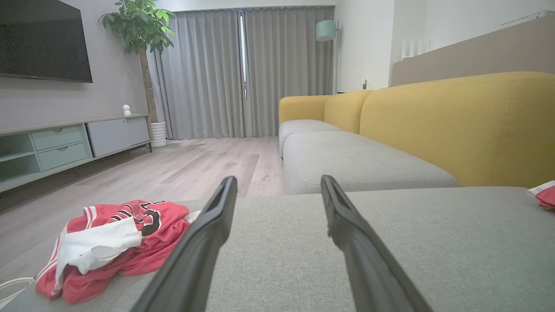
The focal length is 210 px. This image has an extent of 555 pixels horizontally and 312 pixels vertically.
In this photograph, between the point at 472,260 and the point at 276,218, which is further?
the point at 276,218

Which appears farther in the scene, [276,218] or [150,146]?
[150,146]

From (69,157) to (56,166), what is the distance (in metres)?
0.127

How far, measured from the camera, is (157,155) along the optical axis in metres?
2.617

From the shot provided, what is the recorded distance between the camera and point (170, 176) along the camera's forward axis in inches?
72.14

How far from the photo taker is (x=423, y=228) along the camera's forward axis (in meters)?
0.338

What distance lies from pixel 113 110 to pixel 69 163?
45.78 inches

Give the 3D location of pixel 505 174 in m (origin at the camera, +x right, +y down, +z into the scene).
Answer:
(0.717, 0.029, 0.633)

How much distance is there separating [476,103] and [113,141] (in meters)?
2.728

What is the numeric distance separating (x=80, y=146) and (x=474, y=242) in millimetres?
2458

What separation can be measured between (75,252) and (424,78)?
1.785m

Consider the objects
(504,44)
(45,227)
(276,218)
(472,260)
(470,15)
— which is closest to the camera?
(472,260)

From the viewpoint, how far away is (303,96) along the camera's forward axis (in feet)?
9.429

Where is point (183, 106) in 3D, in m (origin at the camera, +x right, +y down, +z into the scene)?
(-1.626, -1.019, 3.641)

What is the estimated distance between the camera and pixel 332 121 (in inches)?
94.99

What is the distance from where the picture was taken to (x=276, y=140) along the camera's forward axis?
337.5 centimetres

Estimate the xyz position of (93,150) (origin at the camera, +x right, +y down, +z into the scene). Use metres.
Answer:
(-1.668, -0.134, 1.866)

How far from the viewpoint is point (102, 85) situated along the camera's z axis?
2381 mm

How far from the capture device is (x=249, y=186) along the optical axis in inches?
61.86

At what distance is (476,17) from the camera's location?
1.215 metres

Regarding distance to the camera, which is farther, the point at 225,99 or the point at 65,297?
the point at 225,99

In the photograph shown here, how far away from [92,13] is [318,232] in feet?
10.864

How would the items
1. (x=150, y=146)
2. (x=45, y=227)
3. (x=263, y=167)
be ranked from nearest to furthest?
(x=45, y=227)
(x=263, y=167)
(x=150, y=146)
